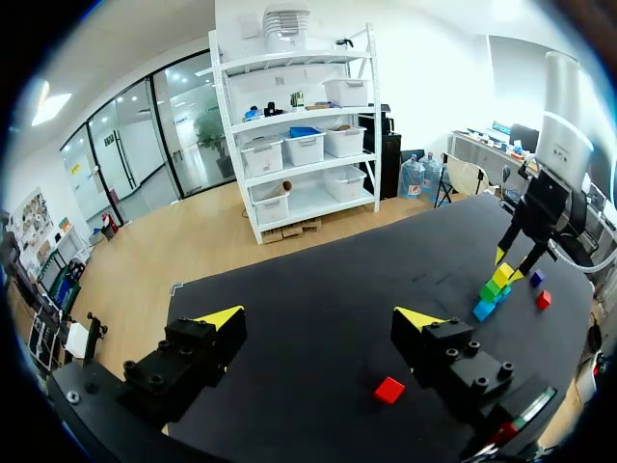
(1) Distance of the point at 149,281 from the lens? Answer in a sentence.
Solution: The distance from the camera to the point at 149,281 is 134.9 cm.
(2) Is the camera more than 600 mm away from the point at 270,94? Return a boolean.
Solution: True
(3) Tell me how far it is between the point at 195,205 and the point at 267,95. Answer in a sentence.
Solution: distance from the point at 195,205 to the point at 267,95 is roughly 178.2 cm
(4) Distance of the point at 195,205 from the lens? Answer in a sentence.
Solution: Looking through the camera, the point at 195,205 is about 239.9 cm away.
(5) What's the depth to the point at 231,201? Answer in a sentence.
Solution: The camera is separated from the point at 231,201 by 235.5 cm.
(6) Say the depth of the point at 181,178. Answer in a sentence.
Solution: The camera sees the point at 181,178 at a depth of 252.1 cm.
